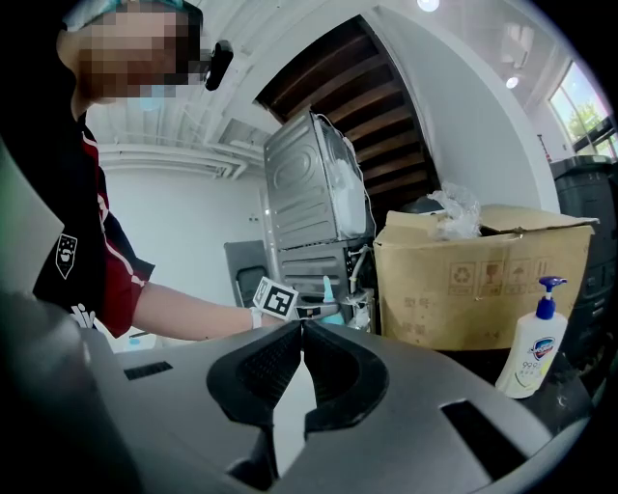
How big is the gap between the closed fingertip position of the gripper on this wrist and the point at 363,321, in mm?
258

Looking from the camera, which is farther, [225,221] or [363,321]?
[225,221]

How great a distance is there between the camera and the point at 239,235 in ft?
7.188

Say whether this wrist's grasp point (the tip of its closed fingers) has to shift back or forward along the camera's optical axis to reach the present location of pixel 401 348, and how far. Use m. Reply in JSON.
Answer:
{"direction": "back", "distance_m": 0.040}

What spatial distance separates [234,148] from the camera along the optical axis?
1.572 m

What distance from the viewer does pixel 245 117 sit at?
47.97 inches

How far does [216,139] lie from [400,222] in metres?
2.126

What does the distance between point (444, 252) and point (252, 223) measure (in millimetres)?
2527

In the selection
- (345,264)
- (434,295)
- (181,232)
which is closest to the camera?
(434,295)

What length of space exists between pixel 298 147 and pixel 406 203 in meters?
1.888

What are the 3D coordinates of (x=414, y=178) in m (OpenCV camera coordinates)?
(1.393, -0.894, 1.582)

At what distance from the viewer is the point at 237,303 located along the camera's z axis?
1878mm

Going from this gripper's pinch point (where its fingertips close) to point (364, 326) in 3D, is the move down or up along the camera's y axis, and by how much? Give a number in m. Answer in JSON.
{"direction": "down", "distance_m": 0.128}

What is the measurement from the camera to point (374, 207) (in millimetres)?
2223

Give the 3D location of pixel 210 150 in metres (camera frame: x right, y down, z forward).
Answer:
(-1.329, -1.293, 1.541)

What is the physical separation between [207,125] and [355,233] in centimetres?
218.9

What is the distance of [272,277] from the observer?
234.6cm

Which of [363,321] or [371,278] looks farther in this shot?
[371,278]

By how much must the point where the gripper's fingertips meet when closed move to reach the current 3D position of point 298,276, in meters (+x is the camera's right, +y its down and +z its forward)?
(-0.058, 0.137, 0.775)

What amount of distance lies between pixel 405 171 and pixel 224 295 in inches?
117.55

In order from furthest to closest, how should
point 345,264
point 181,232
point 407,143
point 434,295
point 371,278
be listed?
point 181,232 > point 407,143 > point 371,278 > point 345,264 > point 434,295

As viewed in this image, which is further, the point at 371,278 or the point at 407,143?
the point at 407,143

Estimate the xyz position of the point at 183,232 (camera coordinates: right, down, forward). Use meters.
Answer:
(-1.685, -0.181, 1.601)

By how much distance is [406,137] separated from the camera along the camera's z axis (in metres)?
1.207

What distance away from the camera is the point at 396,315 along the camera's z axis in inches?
12.40

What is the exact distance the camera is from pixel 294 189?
0.822 metres

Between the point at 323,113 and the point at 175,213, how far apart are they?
2.224 metres
